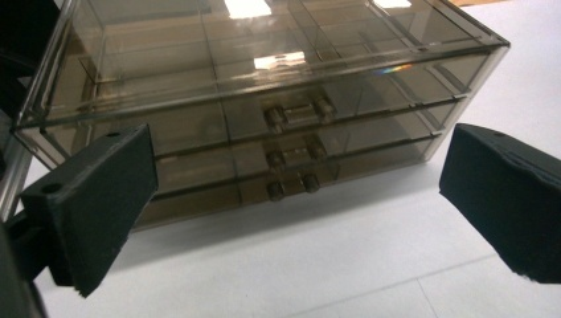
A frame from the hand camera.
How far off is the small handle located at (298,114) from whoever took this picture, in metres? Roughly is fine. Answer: Around 0.15 metres.
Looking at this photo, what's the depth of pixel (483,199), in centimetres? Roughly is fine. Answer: 8 centimetres or so.
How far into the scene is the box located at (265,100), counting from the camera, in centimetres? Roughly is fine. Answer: It's roughly 14 centimetres from the lens.
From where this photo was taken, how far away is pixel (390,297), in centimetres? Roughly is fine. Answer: Somewhere near 17 centimetres.
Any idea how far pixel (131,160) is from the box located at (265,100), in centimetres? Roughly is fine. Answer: Best guess: 8 centimetres.
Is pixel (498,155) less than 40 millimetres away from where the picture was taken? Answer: no
